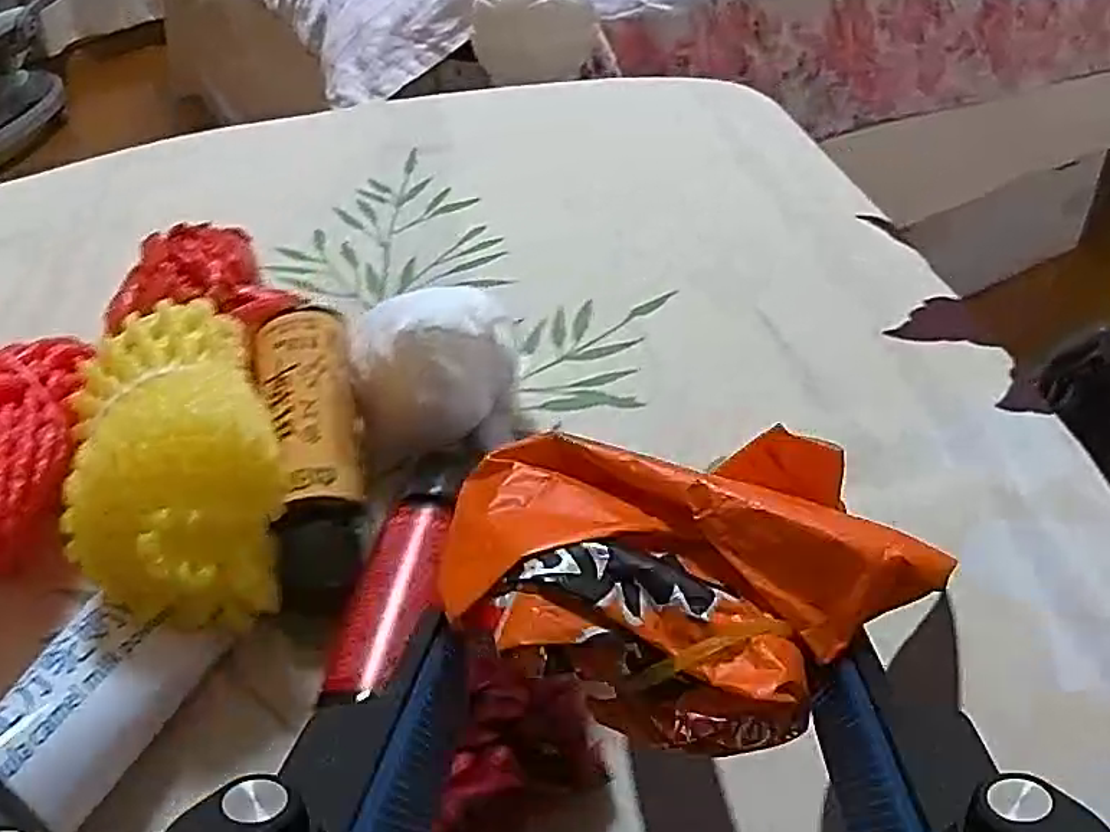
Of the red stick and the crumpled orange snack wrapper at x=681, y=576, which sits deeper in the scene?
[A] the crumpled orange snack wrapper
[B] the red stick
[B]
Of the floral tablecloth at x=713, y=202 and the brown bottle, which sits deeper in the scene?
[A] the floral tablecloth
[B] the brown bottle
[A]
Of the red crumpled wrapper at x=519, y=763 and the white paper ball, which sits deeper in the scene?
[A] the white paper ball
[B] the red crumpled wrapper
[A]
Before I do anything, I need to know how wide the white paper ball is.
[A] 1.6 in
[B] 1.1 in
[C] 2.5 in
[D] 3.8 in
[A]
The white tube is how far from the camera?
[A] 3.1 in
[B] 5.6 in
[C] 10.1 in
[B]
